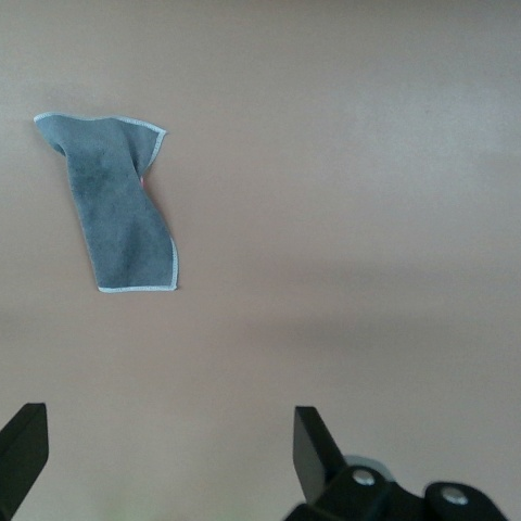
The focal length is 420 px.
Operator: what correction lines the end effector up with the towel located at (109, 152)? horizontal and vertical
I need it in centimetres.
Robot: 10.0 left, 15.2 up
Operator: Along the viewing direction, how far away is the towel (centimetres)?
Robot: 51.2
